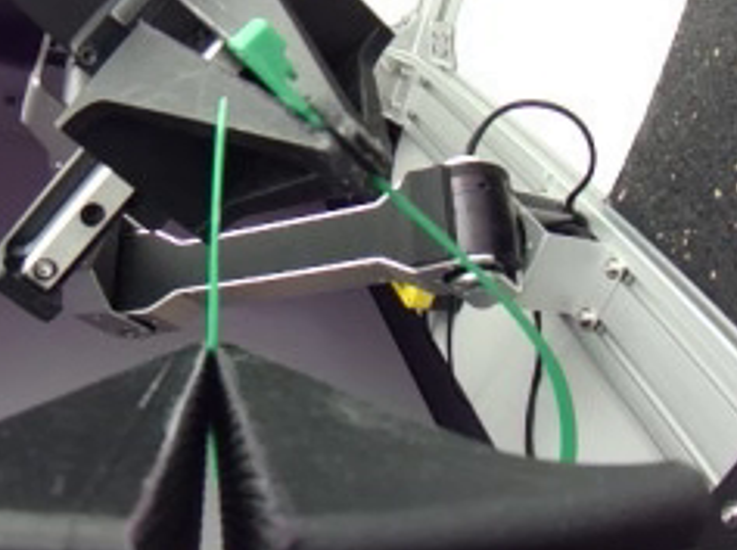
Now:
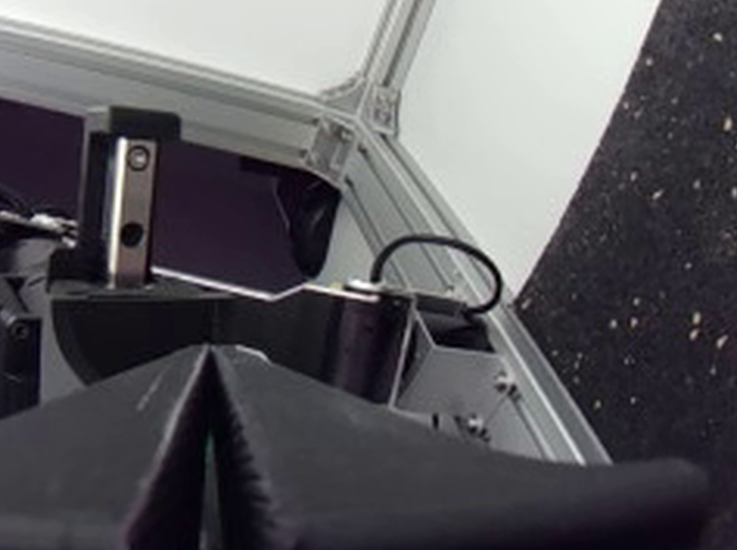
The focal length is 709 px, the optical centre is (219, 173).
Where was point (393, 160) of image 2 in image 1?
[457, 86]
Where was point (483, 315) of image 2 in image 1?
[583, 203]
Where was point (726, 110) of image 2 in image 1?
out of view
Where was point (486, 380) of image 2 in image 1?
[597, 268]
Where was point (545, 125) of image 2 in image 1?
[616, 26]
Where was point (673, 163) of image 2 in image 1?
out of view
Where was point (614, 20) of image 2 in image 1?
out of view
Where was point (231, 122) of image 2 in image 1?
hidden
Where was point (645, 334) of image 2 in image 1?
out of view
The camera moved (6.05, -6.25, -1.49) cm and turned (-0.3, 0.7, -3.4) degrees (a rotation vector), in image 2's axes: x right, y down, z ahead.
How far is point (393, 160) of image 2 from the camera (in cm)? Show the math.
Match in image 1: (457, 86)
Lens distortion: too large to triangulate
Depth: about 69.2 cm
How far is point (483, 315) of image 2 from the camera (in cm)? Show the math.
Match in image 1: (583, 203)
Lens distortion: too large to triangulate
Depth: about 46.8 cm
